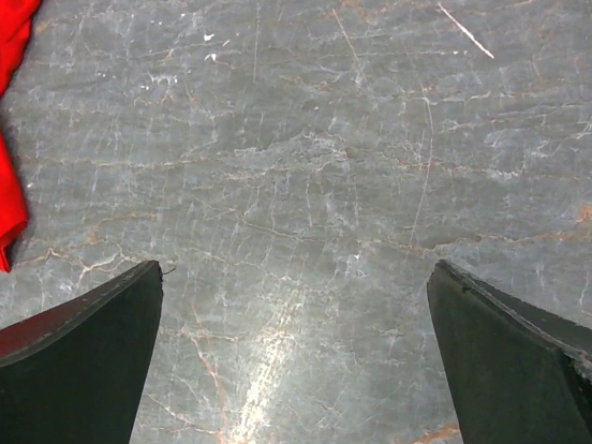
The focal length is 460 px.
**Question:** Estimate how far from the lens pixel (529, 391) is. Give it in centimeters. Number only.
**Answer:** 8.4

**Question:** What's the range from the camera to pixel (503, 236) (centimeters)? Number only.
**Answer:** 30.3

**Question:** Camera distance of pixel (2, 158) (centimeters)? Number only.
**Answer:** 45.6

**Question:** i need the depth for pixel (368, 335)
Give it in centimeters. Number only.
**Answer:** 31.2

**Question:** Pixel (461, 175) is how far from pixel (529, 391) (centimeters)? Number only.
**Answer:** 25.8

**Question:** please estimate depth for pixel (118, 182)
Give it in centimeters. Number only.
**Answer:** 42.0

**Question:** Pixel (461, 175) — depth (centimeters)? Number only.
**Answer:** 32.4

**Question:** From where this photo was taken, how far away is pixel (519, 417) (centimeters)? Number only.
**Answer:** 8.8

